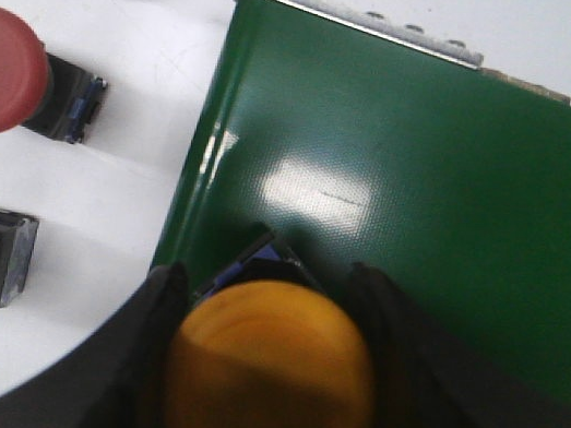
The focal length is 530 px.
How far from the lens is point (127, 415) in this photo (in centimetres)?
7.8

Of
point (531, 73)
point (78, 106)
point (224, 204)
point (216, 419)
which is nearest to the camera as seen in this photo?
point (216, 419)

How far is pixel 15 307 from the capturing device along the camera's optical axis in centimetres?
23.3

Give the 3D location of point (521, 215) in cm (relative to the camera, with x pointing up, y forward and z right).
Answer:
(0.0, 17.6, 7.6)

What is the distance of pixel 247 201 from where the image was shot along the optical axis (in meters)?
0.17

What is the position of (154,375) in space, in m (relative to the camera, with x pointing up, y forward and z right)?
(-0.028, 0.096, -0.023)

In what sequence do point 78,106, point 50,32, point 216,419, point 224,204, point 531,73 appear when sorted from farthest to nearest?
1. point 531,73
2. point 50,32
3. point 78,106
4. point 224,204
5. point 216,419

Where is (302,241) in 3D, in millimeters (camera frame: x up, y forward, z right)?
(-9, 171, 6)

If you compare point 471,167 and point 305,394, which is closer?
point 305,394

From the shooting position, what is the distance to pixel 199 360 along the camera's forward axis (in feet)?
0.32

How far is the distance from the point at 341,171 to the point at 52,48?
14.1 cm

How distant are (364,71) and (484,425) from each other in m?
0.12

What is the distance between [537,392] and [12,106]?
14.9cm

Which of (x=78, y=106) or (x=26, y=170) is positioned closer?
(x=78, y=106)

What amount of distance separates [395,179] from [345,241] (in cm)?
2.5

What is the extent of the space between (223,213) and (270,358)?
0.08 m

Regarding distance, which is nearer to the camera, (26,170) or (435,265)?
(435,265)

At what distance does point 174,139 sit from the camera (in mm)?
233

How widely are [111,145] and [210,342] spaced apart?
0.15 meters

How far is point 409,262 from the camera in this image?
0.573 feet

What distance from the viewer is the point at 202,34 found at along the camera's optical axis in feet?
0.75

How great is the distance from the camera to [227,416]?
0.10 meters

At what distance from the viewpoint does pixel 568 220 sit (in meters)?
0.18
